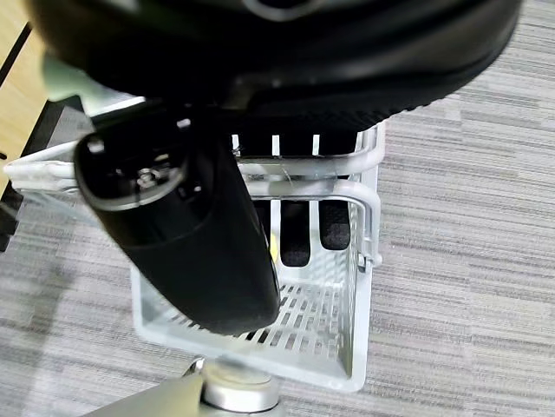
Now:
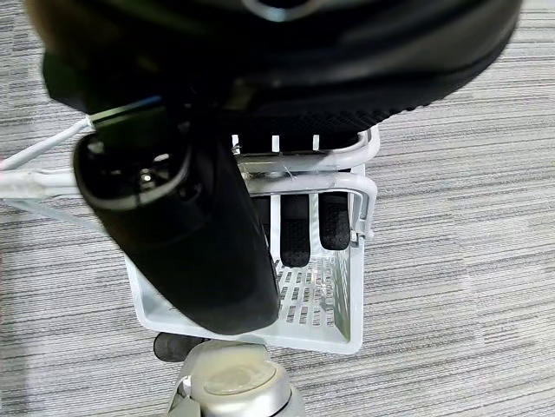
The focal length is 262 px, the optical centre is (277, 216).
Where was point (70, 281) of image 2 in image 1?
hidden
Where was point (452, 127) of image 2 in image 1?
[489, 197]
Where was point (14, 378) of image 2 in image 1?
[49, 303]
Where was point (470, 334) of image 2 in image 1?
[459, 403]
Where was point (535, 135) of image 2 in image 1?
out of view
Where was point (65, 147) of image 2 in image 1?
hidden
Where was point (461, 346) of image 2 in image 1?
[446, 413]
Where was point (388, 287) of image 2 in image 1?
[385, 330]
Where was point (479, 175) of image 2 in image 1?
[508, 250]
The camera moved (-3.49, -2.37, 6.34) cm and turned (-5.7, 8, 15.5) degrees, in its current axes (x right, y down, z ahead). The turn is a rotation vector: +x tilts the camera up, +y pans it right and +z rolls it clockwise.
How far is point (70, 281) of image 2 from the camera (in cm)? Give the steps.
In image 1: hidden, so can't triangulate
Depth by eye ~ 54.1 cm
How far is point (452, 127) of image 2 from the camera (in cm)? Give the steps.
In image 1: (489, 197)
Lens distortion: small
With the camera's turn undone = (489, 197) rotated by (5.7, -8, -15.5) degrees = (424, 126)
Parallax in x = 424 - 452 = -28 px
Pixels from centre = 424 - 277 = 147 px
Depth = (focal length * move right - pixels from centre * move ahead) / parallax = (262 * (-3.49) - 147 * 6.34) / (-28) = (-914.38 - 931.98) / (-28) = -1846.36 / (-28) = 65.9 cm
